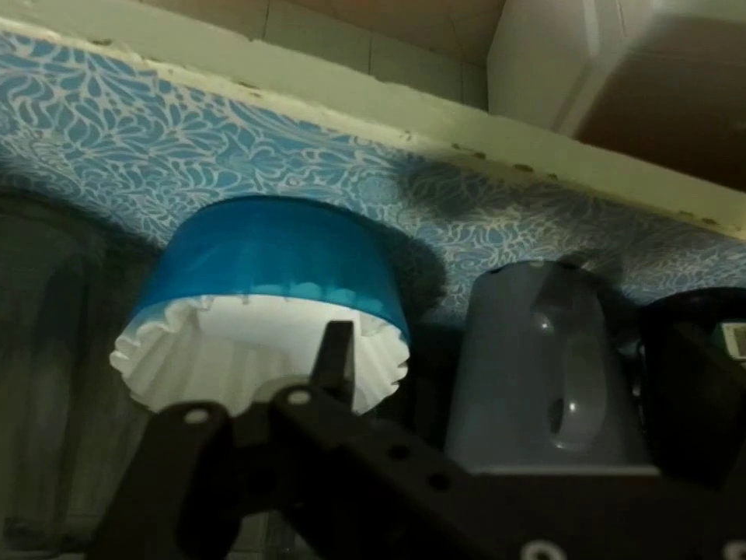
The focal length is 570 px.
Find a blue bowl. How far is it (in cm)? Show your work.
Location: (263, 246)
Opposite edges: (164, 253), (392, 273)
Apparent size = sqrt((392 - 164)^2 + (273 - 253)^2) = 229 px
Actual size: about 9.3 cm
Distance from the camera = focal length * actual size / apparent size = 570 * 9.3 / 229 = 23.1 cm
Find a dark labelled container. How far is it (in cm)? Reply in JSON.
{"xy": [5, 251], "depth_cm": 22.8}
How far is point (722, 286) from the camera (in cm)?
30.4
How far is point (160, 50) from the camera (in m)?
0.169
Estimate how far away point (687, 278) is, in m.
0.297
